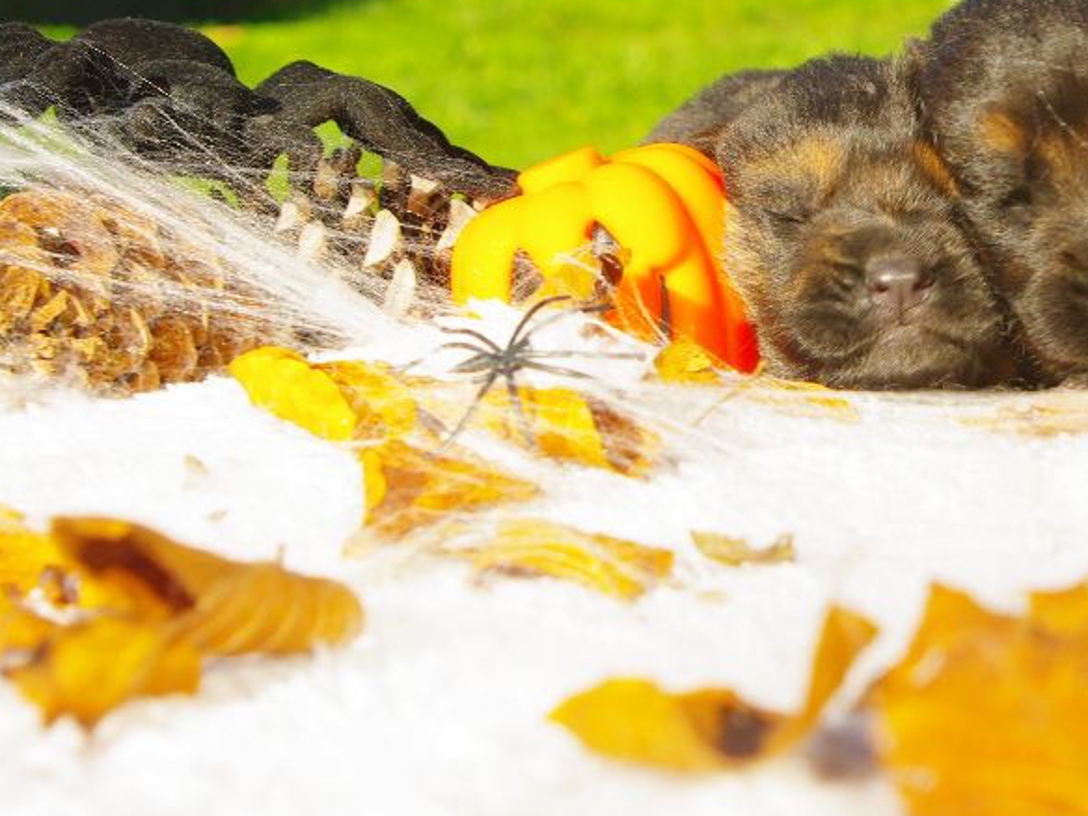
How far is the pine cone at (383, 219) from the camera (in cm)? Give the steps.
Edge pixels: (266, 200), (450, 269)
Physical span ~ 3.8 cm
Span in pixels = sqrt((450 - 266)**2 + (269 - 200)**2) = 197 px
Focal length ~ 2810 px
Depth = focal length * physical span / span in pixels = 2810 * 3.8 / 197 = 54.2 cm
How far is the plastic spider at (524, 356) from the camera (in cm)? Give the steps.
Edge pixels: (456, 372), (587, 373)
Physical span ~ 2.2 cm
Span in pixels = sqrt((587 - 456)**2 + (373 - 372)**2) = 131 px
Depth = focal length * physical span / span in pixels = 2810 * 2.2 / 131 = 47.2 cm
